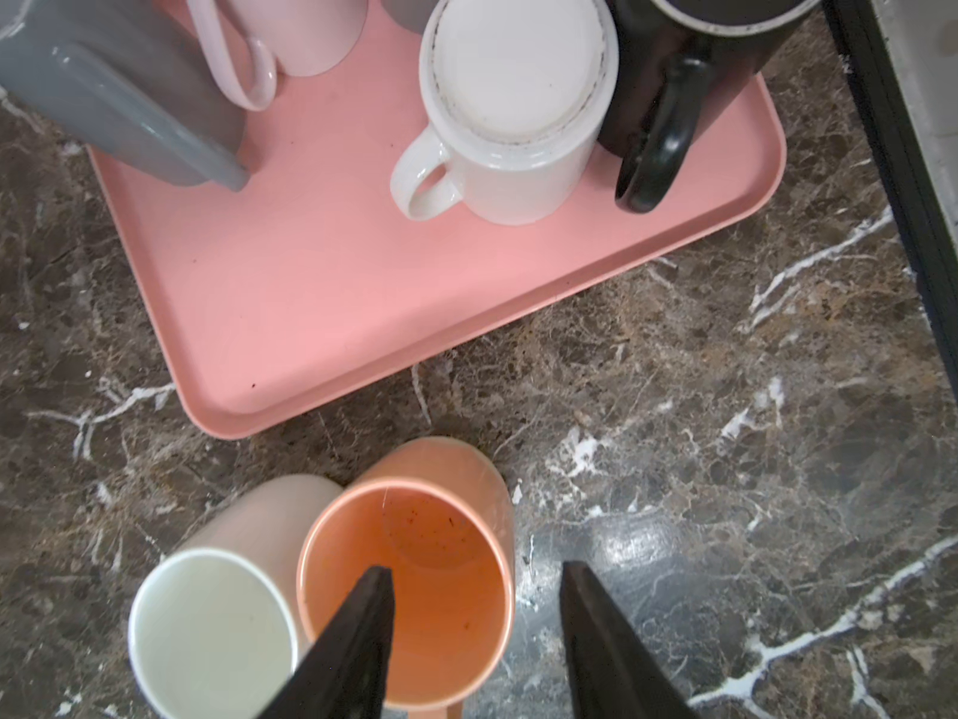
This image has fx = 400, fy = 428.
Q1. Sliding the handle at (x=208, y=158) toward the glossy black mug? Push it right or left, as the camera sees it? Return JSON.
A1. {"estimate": "right"}

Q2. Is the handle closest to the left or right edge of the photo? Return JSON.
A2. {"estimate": "left"}

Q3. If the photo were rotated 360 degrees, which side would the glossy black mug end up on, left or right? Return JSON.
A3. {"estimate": "right"}

